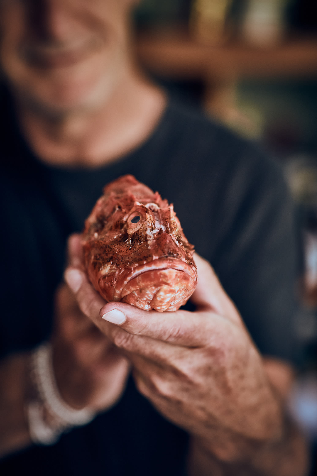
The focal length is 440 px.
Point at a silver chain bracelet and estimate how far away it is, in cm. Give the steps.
Position in the image: (50, 402)
Edge pixels: (38, 347), (58, 439)
Size in pixels = √((58 − 38)² + (439 − 347)²) = 94 px
Actual size ≈ 6.5 cm
Distance = focal length × actual size ÷ size in pixels = 440 × 6.5 ÷ 94 = 30.4 cm
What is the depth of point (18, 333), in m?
0.377
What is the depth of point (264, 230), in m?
0.327
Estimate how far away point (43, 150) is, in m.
0.422
